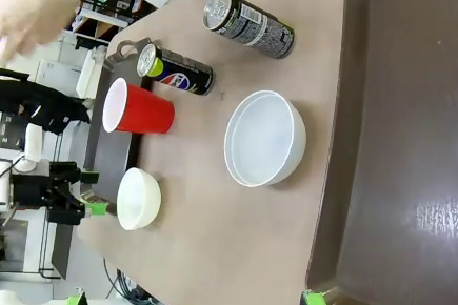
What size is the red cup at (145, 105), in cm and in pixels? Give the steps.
Actual span ≈ 12.2 cm
Edges: (105, 104), (173, 107)
Span in pixels = √((173 - 105)² + (107 - 104)²) = 68 px
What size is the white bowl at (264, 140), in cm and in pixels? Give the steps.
Actual span ≈ 11.2 cm
Edges: (265, 90), (265, 184)
Span in pixels = 184 - 90 = 94 px
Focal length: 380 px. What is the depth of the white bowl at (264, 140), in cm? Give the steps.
Distance from the camera = focal length × actual span / span in pixels = 380 × 11.2 / 94 = 45.3 cm
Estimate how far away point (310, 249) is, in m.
0.399
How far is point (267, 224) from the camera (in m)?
0.460
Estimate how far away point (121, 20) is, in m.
2.931
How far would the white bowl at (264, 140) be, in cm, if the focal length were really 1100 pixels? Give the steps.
Distance from the camera = focal length × actual span / span in pixels = 1100 × 11.2 / 94 = 131.1 cm
